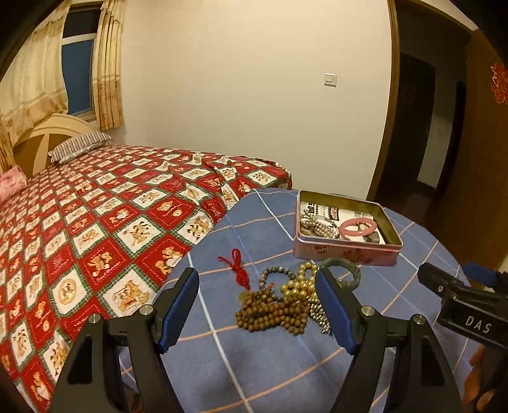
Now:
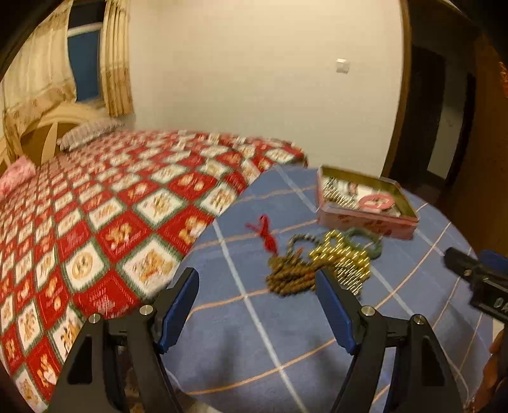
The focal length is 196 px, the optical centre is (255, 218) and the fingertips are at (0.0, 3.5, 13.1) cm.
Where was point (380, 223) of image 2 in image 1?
[359, 251]
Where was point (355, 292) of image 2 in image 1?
[326, 328]
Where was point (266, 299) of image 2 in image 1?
[235, 335]
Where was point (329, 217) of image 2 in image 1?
[305, 247]
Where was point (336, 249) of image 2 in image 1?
[310, 282]
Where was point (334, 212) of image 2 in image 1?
[310, 242]
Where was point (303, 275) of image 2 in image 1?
[273, 311]
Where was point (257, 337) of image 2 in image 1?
[224, 372]
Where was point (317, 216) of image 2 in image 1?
[293, 246]
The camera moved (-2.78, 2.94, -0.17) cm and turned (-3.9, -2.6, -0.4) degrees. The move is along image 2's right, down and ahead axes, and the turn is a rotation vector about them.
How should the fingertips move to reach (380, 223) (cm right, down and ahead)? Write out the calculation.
In image 1: (359, 251)
Lens distortion: too large to triangulate
Depth by eye ≈ 28.2 cm
Right of the camera ≈ 21.0 cm
Down from the camera ≈ 0.8 cm
Offset = (right, down, depth) - fingertips = (21.0, 0.8, 28.2) - (0.0, 3.5, 13.1) = (21.0, -2.7, 15.1) cm
Would closing now pinch that exact spot? no
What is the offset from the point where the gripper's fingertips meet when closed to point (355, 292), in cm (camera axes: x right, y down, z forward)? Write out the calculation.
In image 1: (326, 328)
Lens distortion: too large to triangulate
Depth by eye ≈ 21.0 cm
Right of the camera ≈ 12.5 cm
Down from the camera ≈ 9.3 cm
Offset = (right, down, depth) - fingertips = (12.5, 9.3, 21.0) - (0.0, 3.5, 13.1) = (12.5, 5.8, 7.9) cm
Would closing now pinch that exact spot? no
